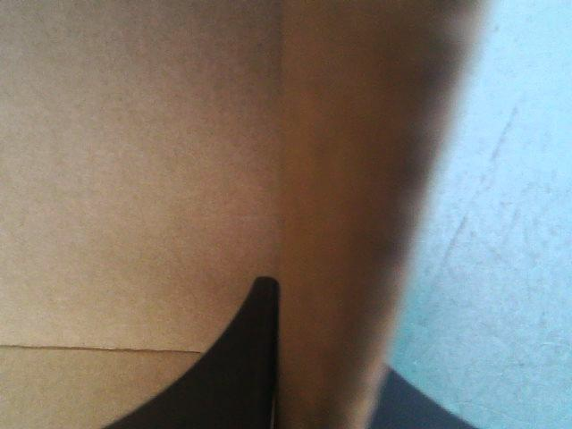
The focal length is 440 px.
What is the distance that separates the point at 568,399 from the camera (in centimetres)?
18.4

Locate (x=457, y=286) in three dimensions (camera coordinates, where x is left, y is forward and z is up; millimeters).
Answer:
(-74, 192, -40)

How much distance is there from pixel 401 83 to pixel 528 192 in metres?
0.073

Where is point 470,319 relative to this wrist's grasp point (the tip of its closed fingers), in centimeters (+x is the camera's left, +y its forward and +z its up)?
(-7.8, 6.8, -2.2)

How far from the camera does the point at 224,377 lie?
7.3 centimetres

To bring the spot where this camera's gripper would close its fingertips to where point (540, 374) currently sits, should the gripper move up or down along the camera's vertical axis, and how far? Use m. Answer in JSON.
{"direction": "down", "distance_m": 0.043}

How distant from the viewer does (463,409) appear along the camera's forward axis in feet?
0.619

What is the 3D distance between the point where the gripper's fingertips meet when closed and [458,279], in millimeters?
102

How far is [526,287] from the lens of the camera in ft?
0.622

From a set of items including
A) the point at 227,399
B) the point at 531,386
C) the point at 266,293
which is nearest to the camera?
the point at 227,399

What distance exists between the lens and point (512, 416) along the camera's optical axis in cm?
18.6

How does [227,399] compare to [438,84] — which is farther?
[438,84]

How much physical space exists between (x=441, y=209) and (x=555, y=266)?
0.052 m

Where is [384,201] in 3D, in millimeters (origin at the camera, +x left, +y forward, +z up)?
(-44, 196, -3)

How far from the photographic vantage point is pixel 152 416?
60 mm

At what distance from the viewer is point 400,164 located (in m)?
0.198

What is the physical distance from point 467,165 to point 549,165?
0.111 ft

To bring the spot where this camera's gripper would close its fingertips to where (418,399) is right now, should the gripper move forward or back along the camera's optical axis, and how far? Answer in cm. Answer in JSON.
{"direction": "back", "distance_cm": 5.5}

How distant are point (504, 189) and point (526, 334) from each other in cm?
6.2

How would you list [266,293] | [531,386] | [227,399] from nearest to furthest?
[227,399] < [266,293] < [531,386]

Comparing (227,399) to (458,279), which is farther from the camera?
(458,279)

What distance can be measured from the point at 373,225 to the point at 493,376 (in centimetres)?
8.1

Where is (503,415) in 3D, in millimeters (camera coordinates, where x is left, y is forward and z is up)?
(-92, 187, -93)

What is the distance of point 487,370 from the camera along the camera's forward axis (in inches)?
7.43

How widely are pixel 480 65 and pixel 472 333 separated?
119 mm

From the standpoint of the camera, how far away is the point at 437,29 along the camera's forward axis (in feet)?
0.664
